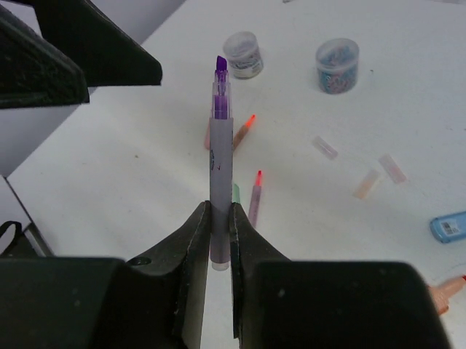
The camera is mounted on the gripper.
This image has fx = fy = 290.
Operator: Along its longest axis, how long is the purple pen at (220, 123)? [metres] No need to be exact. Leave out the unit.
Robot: 0.11
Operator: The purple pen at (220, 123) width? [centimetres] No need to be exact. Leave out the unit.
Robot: 1
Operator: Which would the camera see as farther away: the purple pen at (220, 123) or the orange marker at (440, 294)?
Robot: orange marker
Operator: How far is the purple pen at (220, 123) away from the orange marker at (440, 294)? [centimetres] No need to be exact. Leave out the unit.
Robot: 29
